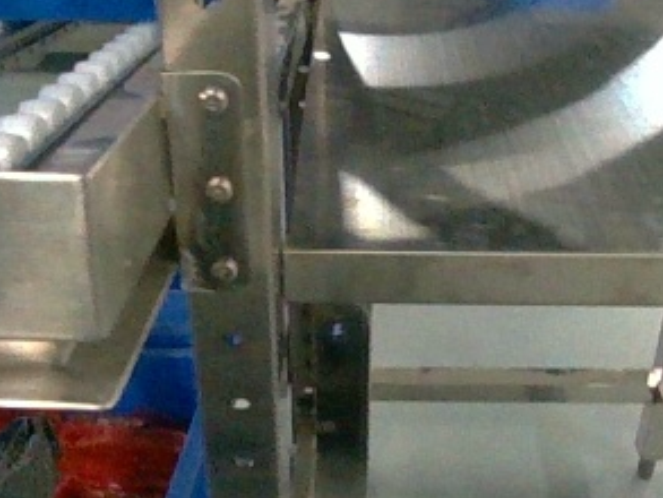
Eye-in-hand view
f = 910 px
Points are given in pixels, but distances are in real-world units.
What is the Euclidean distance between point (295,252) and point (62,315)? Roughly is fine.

around 21 cm

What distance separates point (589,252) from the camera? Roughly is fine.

around 54 cm

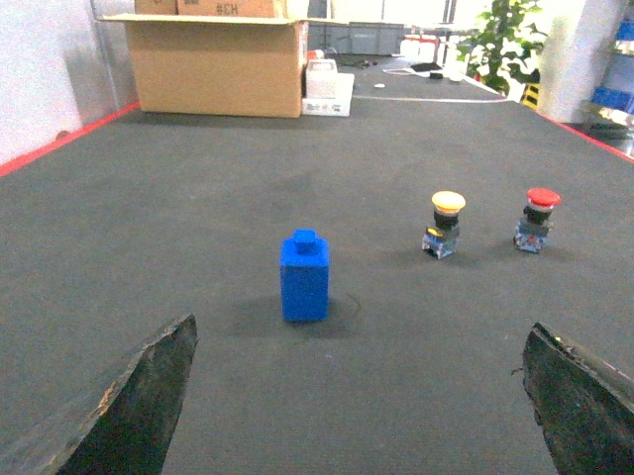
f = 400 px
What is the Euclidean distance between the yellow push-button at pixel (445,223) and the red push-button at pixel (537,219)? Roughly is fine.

around 13 cm

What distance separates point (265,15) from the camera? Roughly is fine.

around 102 cm

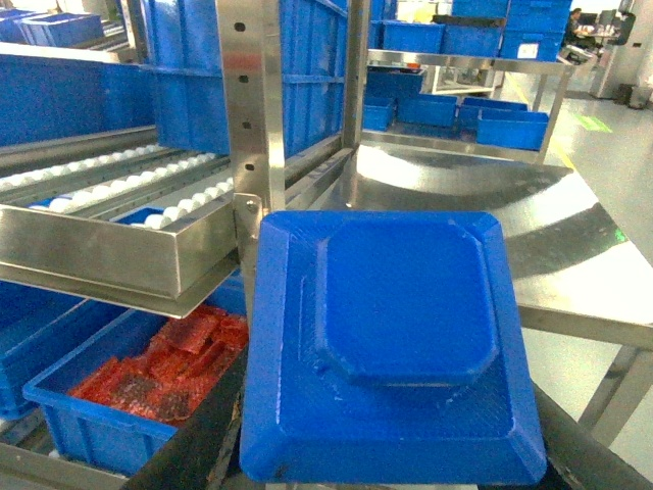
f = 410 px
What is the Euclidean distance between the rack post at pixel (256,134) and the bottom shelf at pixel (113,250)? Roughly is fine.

around 20 cm

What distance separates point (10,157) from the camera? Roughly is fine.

around 71 cm

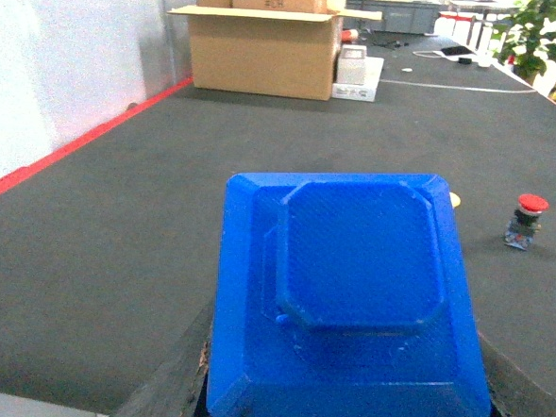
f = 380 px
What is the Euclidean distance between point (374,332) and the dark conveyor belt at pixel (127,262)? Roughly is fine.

around 53 cm

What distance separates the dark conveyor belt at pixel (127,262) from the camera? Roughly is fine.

around 53 cm

